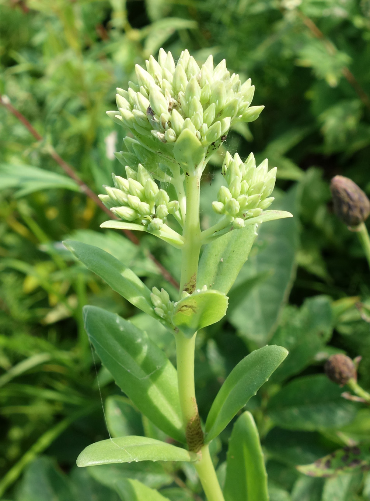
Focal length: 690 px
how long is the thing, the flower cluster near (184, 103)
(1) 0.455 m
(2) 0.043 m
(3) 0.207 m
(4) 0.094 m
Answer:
2
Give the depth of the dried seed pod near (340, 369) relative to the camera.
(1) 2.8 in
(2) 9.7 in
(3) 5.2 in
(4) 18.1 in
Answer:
2
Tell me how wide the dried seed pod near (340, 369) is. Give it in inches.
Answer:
0.4 in
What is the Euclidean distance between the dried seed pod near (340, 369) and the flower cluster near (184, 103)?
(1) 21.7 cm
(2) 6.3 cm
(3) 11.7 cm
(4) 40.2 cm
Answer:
3
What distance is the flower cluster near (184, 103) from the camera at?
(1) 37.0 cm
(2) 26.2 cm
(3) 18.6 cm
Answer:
3
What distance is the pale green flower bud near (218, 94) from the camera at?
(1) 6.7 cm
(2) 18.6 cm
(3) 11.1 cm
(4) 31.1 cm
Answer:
2
